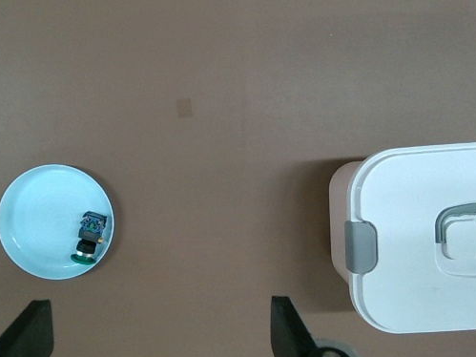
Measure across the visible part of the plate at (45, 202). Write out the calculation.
Actual size ≈ 18.3 cm
Edge pixels: (15, 262), (95, 182)
Size in pixels = √((95 - 15)² + (262 - 182)²) = 113 px
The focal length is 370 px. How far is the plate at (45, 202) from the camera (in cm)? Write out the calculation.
Depth = focal length × actual size / size in pixels = 370 × 18.3 / 113 = 59.9 cm
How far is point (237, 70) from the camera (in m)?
0.592
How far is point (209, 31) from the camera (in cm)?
58.8
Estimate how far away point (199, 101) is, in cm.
59.4
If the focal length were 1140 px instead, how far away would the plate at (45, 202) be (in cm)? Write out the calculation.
Depth = focal length × actual size / size in pixels = 1140 × 18.3 / 113 = 184.6 cm
